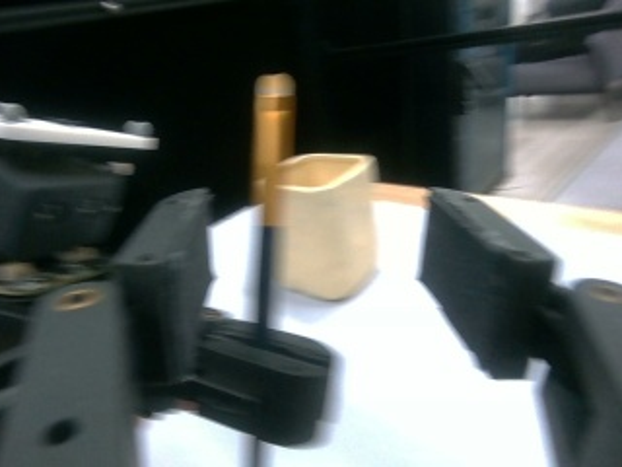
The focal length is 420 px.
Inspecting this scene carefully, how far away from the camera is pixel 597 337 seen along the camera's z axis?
65mm

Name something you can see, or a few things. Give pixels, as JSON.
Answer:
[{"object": "pencil", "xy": [269, 253]}]

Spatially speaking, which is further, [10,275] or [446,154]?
[446,154]

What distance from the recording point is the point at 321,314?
0.36 meters

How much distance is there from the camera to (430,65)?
142.8 centimetres

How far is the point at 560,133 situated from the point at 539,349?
3231 millimetres

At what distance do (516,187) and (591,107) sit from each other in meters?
1.64

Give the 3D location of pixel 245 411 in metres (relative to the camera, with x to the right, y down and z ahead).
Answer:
(-0.019, 0.052, 0.121)

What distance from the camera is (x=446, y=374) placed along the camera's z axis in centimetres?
28.7

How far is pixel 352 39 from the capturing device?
132.5 cm

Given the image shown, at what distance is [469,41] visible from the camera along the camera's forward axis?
113.7 cm

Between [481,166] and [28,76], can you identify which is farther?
[481,166]

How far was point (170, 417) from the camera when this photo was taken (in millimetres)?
286

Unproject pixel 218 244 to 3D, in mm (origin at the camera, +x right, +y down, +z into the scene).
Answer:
(-116, 13, 522)

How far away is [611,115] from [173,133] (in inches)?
122.73

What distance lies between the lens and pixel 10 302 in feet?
0.40

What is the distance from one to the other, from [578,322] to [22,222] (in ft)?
0.51

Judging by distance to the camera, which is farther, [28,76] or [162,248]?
[28,76]
